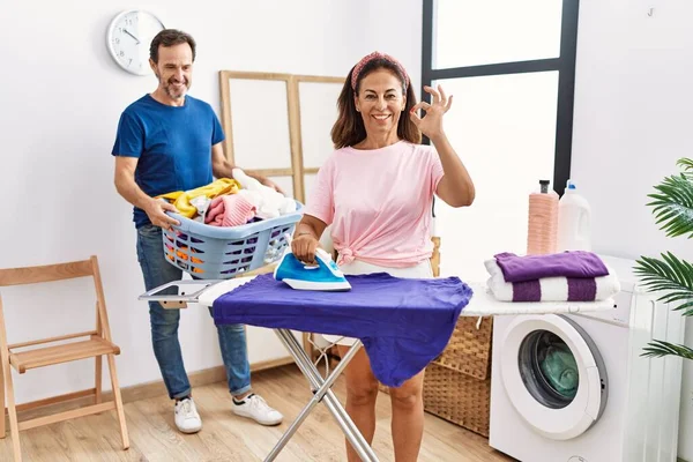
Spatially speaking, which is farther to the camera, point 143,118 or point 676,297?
point 143,118

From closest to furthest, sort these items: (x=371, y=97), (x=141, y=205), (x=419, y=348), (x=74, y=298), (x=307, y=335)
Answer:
(x=419, y=348) → (x=371, y=97) → (x=141, y=205) → (x=74, y=298) → (x=307, y=335)

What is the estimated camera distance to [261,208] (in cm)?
213

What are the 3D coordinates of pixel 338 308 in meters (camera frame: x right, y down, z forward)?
(-0.02, 0.17, 1.42)

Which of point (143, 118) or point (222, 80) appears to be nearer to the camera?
point (143, 118)

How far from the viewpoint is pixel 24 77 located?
2.64 m

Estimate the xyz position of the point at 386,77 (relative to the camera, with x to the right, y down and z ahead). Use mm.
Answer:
(107, -410, 1702)

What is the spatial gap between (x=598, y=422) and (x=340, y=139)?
1.27m

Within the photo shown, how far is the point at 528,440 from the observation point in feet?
7.75

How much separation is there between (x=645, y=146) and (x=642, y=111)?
0.42ft

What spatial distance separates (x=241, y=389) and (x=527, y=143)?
170cm

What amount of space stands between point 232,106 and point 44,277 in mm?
1178

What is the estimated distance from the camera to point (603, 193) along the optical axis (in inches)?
98.7

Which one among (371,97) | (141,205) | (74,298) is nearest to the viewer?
(371,97)

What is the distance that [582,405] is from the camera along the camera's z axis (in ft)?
6.90

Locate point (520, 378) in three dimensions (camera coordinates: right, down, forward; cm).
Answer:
(64, 54, 234)

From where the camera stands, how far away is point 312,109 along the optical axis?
135 inches

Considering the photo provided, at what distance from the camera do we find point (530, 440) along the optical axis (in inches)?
92.8

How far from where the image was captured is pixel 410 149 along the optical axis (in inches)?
70.2

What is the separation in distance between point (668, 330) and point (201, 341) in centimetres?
211

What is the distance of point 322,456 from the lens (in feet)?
8.10

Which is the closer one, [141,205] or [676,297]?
[676,297]

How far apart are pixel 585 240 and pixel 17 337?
2.35m
